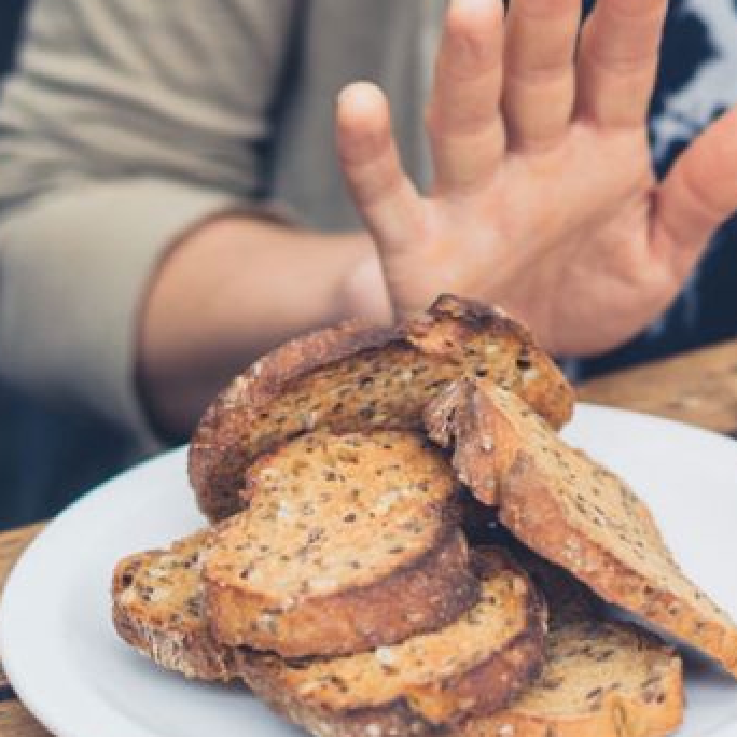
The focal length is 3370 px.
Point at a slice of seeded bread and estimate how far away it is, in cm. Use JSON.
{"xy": [363, 388], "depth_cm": 88.5}
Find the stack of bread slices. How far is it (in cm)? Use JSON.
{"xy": [423, 557], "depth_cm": 81.4}
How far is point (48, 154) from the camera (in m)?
1.15
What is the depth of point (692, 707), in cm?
82.6
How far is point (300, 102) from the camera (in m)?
1.23
